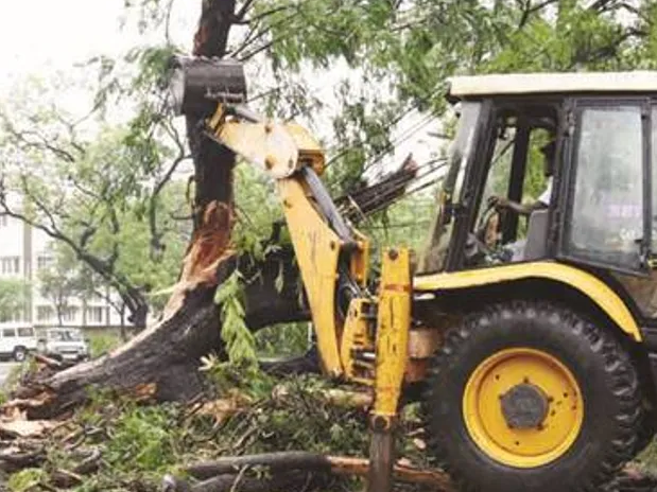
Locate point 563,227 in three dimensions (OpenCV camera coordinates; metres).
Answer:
(1.36, -0.11, 7.57)

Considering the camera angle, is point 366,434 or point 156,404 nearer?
point 366,434

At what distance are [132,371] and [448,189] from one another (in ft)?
13.7

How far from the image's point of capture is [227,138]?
32.0ft

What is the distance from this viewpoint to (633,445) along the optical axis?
735 centimetres

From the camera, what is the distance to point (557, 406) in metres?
7.46

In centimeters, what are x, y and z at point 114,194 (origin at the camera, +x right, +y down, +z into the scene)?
(-226, -54, 1388)

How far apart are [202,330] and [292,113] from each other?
3.23 metres

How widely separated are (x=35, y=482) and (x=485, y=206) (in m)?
3.53

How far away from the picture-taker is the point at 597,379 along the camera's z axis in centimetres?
726

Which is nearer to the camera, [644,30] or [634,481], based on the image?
[634,481]

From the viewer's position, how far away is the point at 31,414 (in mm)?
11157

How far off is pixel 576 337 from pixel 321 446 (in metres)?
2.29

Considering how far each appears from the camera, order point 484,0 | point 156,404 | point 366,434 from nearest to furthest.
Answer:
point 366,434, point 156,404, point 484,0

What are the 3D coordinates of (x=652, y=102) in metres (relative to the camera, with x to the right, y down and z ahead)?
(1.85, -0.82, 7.49)

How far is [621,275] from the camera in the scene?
7.48 metres

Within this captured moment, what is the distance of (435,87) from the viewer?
44.3ft

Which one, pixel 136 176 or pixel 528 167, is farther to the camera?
pixel 136 176

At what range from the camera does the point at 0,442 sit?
10.3 m

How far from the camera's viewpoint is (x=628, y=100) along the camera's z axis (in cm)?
754

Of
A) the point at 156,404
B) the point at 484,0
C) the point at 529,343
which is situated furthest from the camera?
the point at 484,0

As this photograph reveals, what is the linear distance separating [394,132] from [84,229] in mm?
25251

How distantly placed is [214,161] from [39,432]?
304 centimetres
